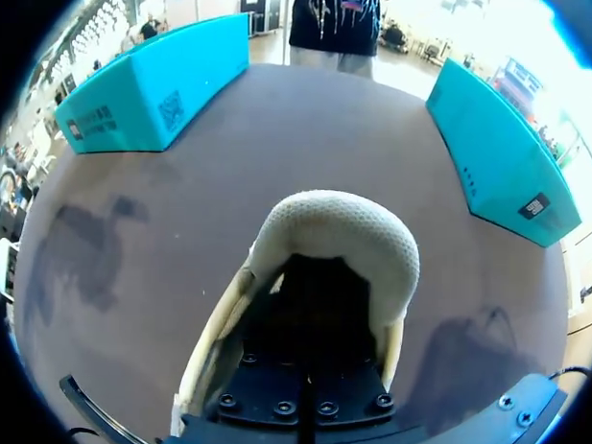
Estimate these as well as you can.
### What's the depth of pixel [381, 159] in this frame in inches?
Approximately 8.6 in.

### Tell me the distance between the camera and pixel [222, 105]. In inches, please.
Approximately 10.3 in.

### Please report the distance between the lens and pixel [156, 215]. In inches, please.
Approximately 6.7 in.

### Pixel [429, 341] and pixel [346, 58]: distance in inches?
Approximately 34.8 in.

### need distance pixel [431, 100] to pixel [222, 105]
In inches, please.
Approximately 16.1 in.

